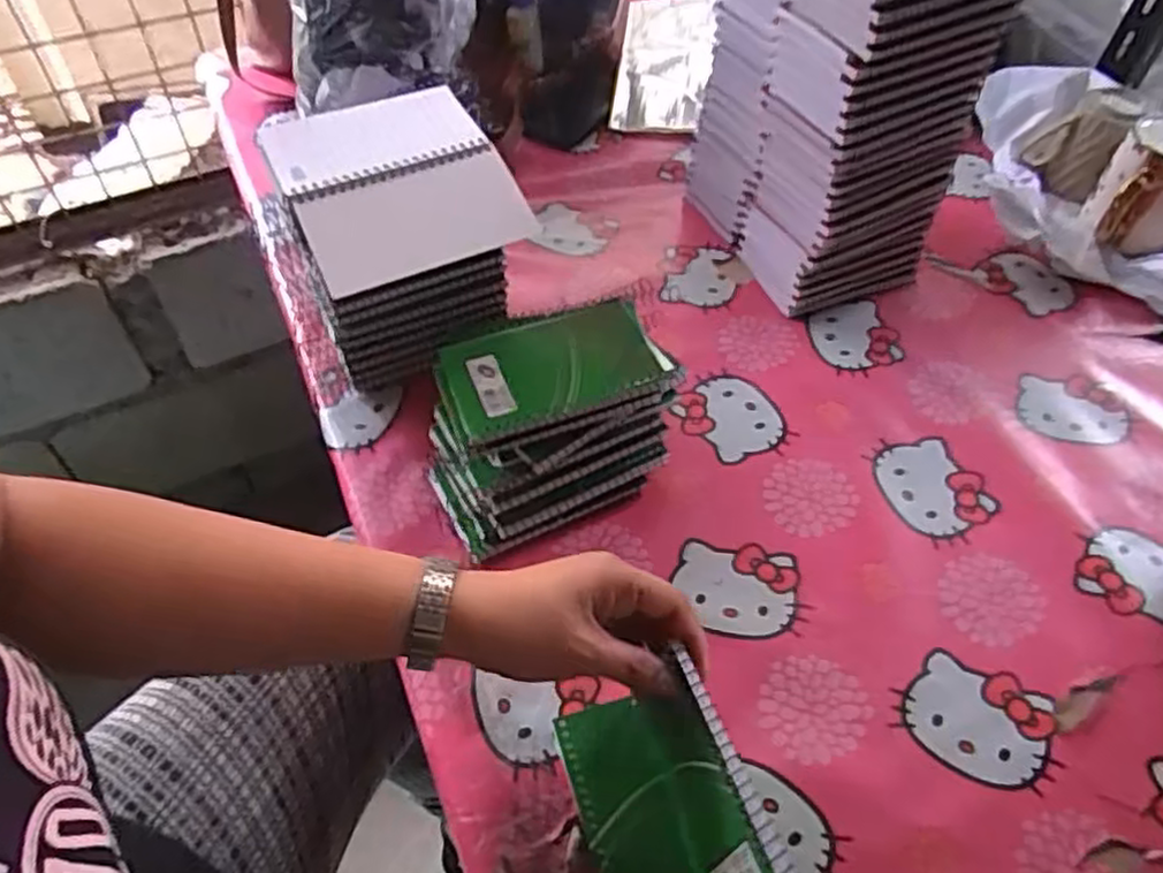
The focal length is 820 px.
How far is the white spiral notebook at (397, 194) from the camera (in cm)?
51.4
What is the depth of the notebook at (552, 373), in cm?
53.6
